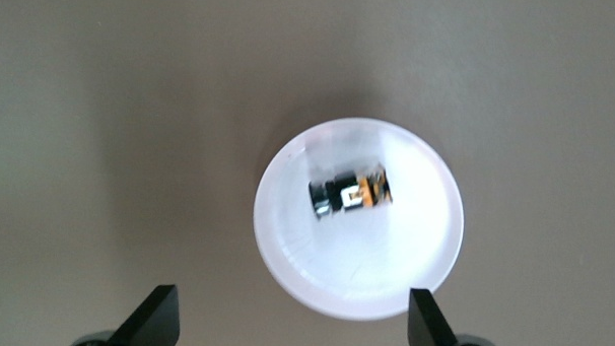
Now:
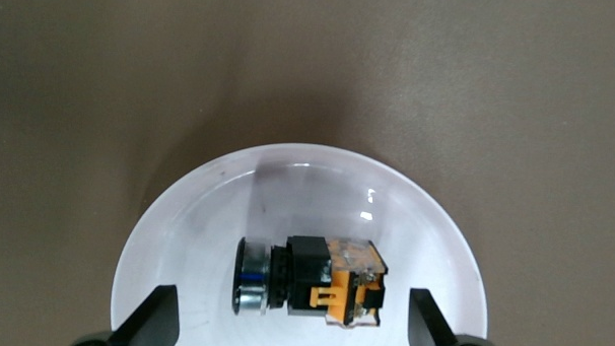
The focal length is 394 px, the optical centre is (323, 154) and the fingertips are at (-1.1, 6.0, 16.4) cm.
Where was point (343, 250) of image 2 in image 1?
[363, 171]
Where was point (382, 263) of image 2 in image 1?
[383, 169]
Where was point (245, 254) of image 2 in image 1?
[312, 189]
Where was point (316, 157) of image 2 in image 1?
[333, 129]
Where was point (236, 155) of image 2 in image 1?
[293, 142]
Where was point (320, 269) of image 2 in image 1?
[352, 183]
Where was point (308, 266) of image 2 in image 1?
[346, 184]
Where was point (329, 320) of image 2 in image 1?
[365, 207]
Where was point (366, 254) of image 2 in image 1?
[375, 168]
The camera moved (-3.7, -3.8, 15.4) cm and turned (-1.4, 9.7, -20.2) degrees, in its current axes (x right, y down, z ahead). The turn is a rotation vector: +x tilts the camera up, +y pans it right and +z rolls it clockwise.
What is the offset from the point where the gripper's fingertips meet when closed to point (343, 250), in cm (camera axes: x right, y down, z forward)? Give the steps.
In image 1: (363, 171)
Lens distortion: small
Without the rotation = (363, 171) rotated by (1.4, -9.7, 20.2) degrees = (291, 163)
Disparity in y = 163 - 250 = -87 px
Pixels from centre = 163 - 154 = 9 px
Depth = (focal length * move down - pixels from centre * move ahead) / disparity = (394 * (-3.8) - 9 * 15.4) / (-87) = (-1497.2 - 138.6) / (-87) = -1635.8 / (-87) = 18.8 cm
Right of the camera = (x - centre x) * depth / focal length = (343 - 323) * 18.8 / 394 = 1.0 cm
Down from the camera = (y - centre y) * depth / focal length = (250 - 154) * 18.8 / 394 = 4.6 cm
Offset = (right, down, depth) - fingertips = (1.0, 4.6, 18.8) - (-1.1, 6.0, 16.4) = (2.1, -1.4, 2.4) cm
Would closing now pinch that exact spot? no
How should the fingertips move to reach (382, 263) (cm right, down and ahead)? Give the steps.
In image 1: (383, 169)
Lens distortion: small
Without the rotation = (383, 169) rotated by (1.4, -9.7, 20.2) degrees = (310, 167)
Disparity in y = 167 - 263 = -96 px
Pixels from centre = 167 - 154 = 13 px
Depth = (focal length * move down - pixels from centre * move ahead) / disparity = (394 * (-3.8) - 13 * 15.4) / (-96) = (-1497.2 - 200.2) / (-96) = -1697.4 / (-96) = 17.7 cm
Right of the camera = (x - centre x) * depth / focal length = (382 - 323) * 17.7 / 394 = 2.7 cm
Down from the camera = (y - centre y) * depth / focal length = (263 - 154) * 17.7 / 394 = 4.9 cm
Offset = (right, down, depth) - fingertips = (2.7, 4.9, 17.7) - (-1.1, 6.0, 16.4) = (3.8, -1.1, 1.3) cm
Would closing now pinch that exact spot? maybe
